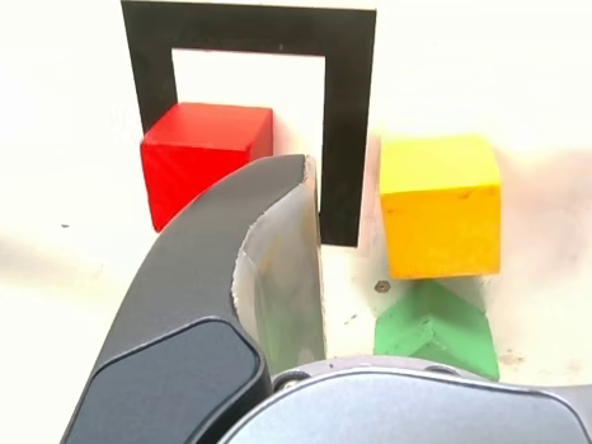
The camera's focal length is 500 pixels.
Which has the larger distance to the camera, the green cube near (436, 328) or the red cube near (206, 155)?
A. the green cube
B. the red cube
A.
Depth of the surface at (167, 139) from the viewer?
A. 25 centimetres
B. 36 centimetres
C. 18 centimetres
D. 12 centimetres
C.
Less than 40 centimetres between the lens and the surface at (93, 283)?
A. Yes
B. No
A.
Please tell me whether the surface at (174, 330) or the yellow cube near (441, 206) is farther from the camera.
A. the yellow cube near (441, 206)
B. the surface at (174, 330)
A.
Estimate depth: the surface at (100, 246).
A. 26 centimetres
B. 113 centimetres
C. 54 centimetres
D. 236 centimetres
A.
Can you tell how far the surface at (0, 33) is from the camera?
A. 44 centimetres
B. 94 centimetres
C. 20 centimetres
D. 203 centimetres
C.
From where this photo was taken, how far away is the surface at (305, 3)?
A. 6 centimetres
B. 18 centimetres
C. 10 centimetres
B.
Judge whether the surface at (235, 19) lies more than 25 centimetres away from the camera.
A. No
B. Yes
A.
